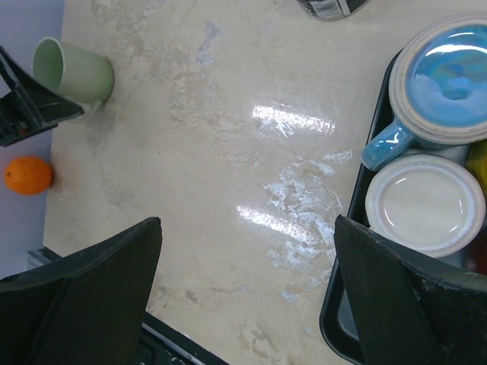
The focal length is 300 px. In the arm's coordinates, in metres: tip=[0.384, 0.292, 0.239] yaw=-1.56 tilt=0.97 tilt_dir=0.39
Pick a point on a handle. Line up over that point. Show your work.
Handle: pixel (394, 140)
Where the gripper would land: (340, 201)
Error right in the picture ≈ 0.062 m
Error up in the picture ≈ 0.053 m
Picture right, in the arm's axes = (cos(yaw), sin(yaw)) = (cos(-1.56), sin(-1.56)) = (0.011, -1.000)
Picture up, in the arm's axes = (-sin(yaw), cos(yaw)) = (1.000, 0.011)
Move = error right * picture right + error up * picture up = 0.062 * (0.011, -1.000) + 0.053 * (1.000, 0.011) = (0.054, -0.061) m
Goal = tip + move = (0.384, 0.292) + (0.054, -0.061) = (0.438, 0.231) m
Distance to move = sqrt(0.054^2 + (-0.061)^2) = 0.081 m
Lined up already (within 0.02 m)? 0.081 >= 0.02, so no
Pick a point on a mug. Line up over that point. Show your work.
Mug: pixel (74, 72)
Where the gripper would land: (340, 201)
Error right in the picture ≈ -0.364 m
Error up in the picture ≈ 0.185 m
Picture right, in the arm's axes = (cos(yaw), sin(yaw)) = (cos(-1.56), sin(-1.56)) = (0.011, -1.000)
Picture up, in the arm's axes = (-sin(yaw), cos(yaw)) = (1.000, 0.011)
Move = error right * picture right + error up * picture up = -0.364 * (0.011, -1.000) + 0.185 * (1.000, 0.011) = (0.181, 0.366) m
Goal = tip + move = (0.384, 0.292) + (0.181, 0.366) = (0.565, 0.658) m
Distance to move = sqrt(0.181^2 + 0.366^2) = 0.408 m
Lined up already (within 0.02 m)? 0.408 >= 0.02, so no
